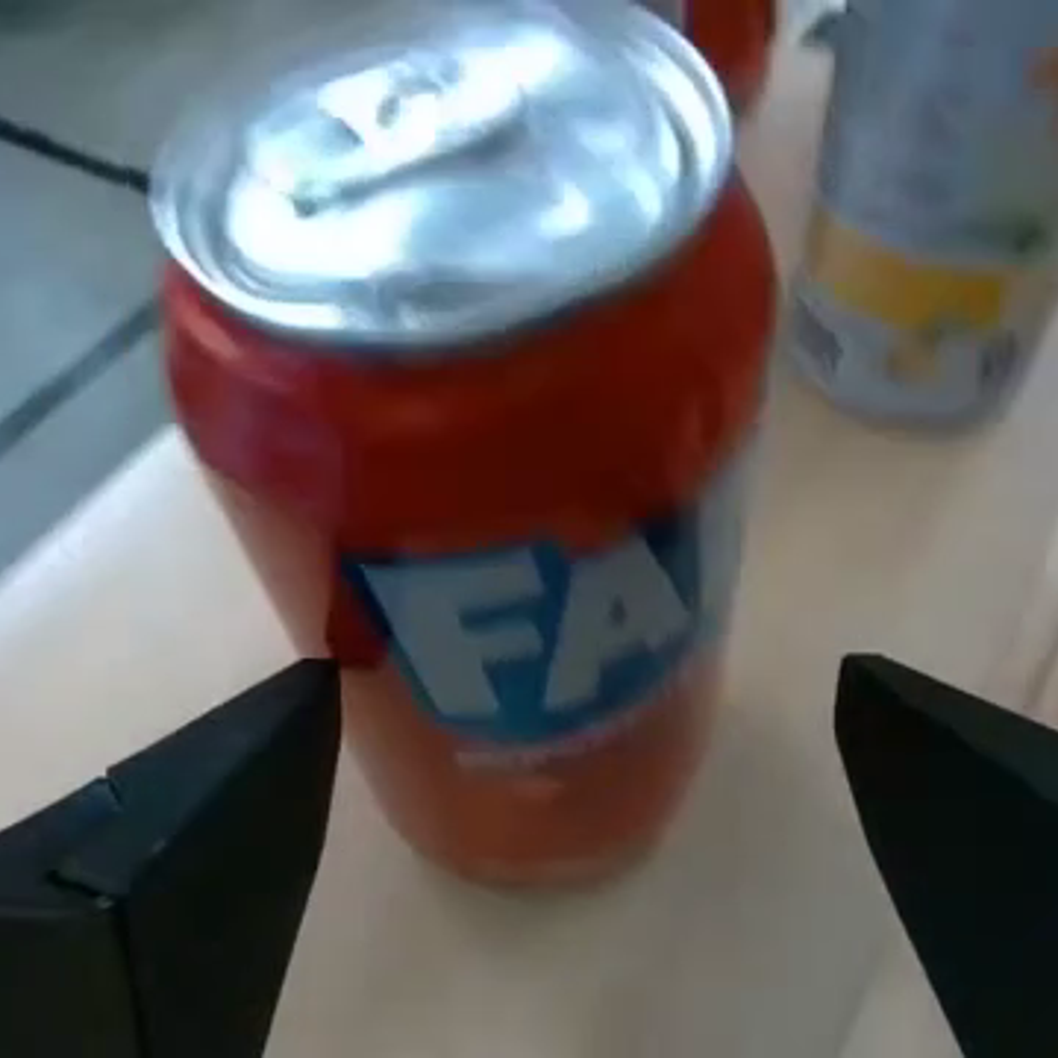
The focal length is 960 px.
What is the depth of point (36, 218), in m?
2.18
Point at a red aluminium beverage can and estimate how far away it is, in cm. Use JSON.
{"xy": [468, 274], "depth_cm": 7.4}
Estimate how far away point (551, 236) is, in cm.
7.6
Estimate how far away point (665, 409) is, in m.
0.08
